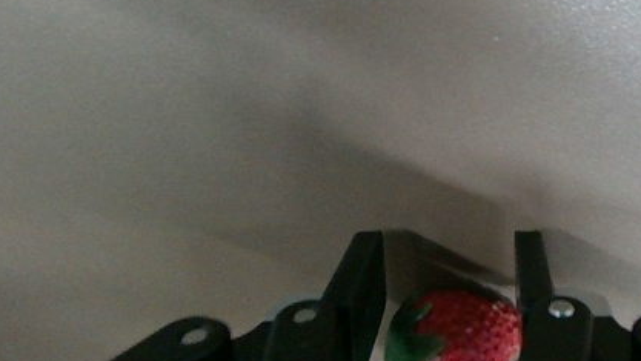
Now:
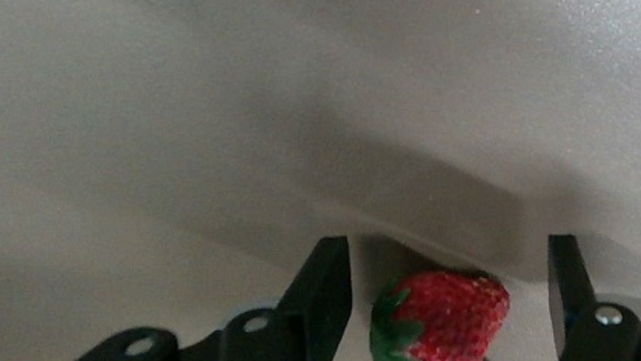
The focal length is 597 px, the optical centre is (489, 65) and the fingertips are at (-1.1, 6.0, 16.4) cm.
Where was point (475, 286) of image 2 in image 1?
[494, 309]
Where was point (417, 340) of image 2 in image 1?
[437, 355]
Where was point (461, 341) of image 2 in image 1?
out of view
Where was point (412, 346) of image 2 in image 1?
out of view
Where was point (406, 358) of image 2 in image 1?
out of view
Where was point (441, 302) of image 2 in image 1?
[461, 320]
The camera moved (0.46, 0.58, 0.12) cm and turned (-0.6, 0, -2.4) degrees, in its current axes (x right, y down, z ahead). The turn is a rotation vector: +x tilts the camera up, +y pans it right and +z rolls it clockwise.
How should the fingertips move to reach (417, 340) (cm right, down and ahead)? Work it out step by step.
Same point in image 1: (437, 355)
Lens distortion: small
With the camera's turn undone = (437, 355) rotated by (0.6, 0, 2.4) degrees = (425, 345)
Shift in x = 425 - 417 = 8 px, too small to triangulate
Depth: about 14.9 cm
Right of the camera = (x - centre x) * depth / focal length = (417 - 489) * 14.9 / 597 = -1.8 cm
Down from the camera = (y - centre y) * depth / focal length = (340 - 65) * 14.9 / 597 = 6.9 cm
From the fingertips = (right, down, depth) - fingertips = (-1.8, 6.9, 14.9) - (-1.1, 6.0, 16.4) = (-0.7, 0.9, -1.5) cm
Between the fingers? yes
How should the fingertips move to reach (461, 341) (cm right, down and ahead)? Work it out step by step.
Same point in image 1: out of view, so can't triangulate
Depth: about 15.2 cm
Right of the camera = (x - centre x) * depth / focal length = (461 - 489) * 15.2 / 597 = -0.7 cm
Down from the camera = (y - centre y) * depth / focal length = (341 - 65) * 15.2 / 597 = 7.0 cm
From the fingertips = (right, down, depth) - fingertips = (-0.7, 7.0, 15.2) - (-1.1, 6.0, 16.4) = (0.4, 1.0, -1.2) cm
Between the fingers? yes
